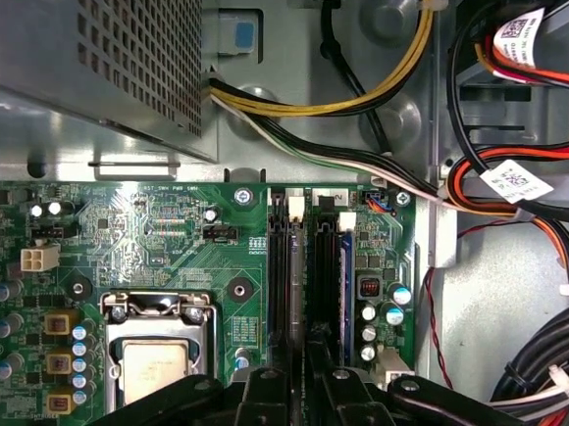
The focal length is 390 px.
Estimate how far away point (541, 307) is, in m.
0.196
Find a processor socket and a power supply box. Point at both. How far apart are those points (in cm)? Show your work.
Processor socket: pixel (156, 357), depth ≈ 17.4 cm
Power supply box: pixel (87, 44), depth ≈ 5.8 cm
Difference across the image ≈ 9.9 cm
Depth difference = 17.4 - 5.8 = 11.6 cm
Total distance = √(difference across the image² + depth difference²) = √(9.9² + 11.6²) = 15.3 cm
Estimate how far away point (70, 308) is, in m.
0.178
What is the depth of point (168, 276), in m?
0.179
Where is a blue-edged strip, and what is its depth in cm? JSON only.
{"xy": [346, 279], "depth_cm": 16.2}
